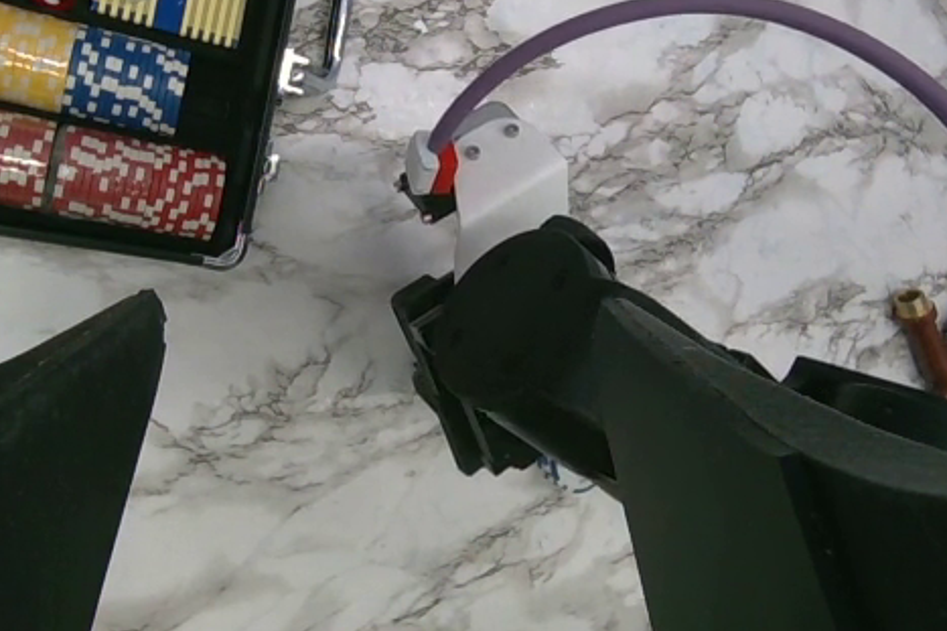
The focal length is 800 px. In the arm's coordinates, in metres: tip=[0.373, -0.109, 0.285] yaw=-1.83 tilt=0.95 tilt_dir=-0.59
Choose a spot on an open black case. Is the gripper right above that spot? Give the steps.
Open black case: at (256, 27)
Where the gripper would land: (191, 261)
Offset right in the picture ≈ 0.031 m
Offset up in the picture ≈ 0.110 m
Picture right, in the arm's axes = (cos(yaw), sin(yaw)) = (cos(-1.83), sin(-1.83)) = (-0.256, -0.967)
Picture up, in the arm's axes = (-sin(yaw), cos(yaw)) = (0.967, -0.256)
Move = offset right × picture right + offset up × picture up = 0.031 × (-0.256, -0.967) + 0.110 × (0.967, -0.256) = (0.098, -0.058) m
New position = tip + move = (0.373, -0.109) + (0.098, -0.058) = (0.471, -0.167) m
Length of the move = √(0.098² + (-0.058)²) = 0.114 m
Lined up (within 0.02 m)? 0.114 ≥ 0.02, so no
